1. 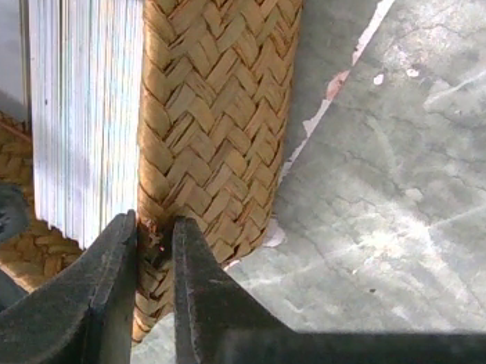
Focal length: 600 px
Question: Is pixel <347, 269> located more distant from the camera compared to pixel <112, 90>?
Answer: Yes.

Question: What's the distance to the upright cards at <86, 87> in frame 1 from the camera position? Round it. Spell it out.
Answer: Fifteen centimetres.

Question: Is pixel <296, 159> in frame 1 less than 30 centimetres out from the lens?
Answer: Yes.

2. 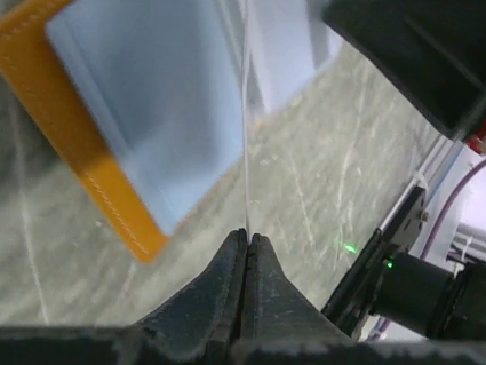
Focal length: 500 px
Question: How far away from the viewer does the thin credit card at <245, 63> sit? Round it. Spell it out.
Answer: Twenty centimetres.

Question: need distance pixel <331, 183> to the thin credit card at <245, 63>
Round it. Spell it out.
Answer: Fifteen centimetres.

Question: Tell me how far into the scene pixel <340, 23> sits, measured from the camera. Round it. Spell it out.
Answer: Twenty-two centimetres.

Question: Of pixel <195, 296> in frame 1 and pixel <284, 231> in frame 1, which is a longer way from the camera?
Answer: Pixel <284, 231> in frame 1.

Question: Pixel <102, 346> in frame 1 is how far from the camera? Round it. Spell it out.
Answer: Seven centimetres.

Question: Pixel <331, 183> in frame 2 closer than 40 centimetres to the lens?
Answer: Yes.

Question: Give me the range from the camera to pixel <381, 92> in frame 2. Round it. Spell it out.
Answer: Thirty-four centimetres.

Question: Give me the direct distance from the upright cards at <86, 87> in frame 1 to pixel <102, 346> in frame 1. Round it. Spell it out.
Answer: Nine centimetres.

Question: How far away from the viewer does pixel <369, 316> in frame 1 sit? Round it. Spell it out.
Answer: Nineteen centimetres.

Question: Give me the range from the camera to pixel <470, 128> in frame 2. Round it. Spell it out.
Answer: Nineteen centimetres.

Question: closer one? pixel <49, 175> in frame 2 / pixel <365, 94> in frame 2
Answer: Pixel <49, 175> in frame 2.

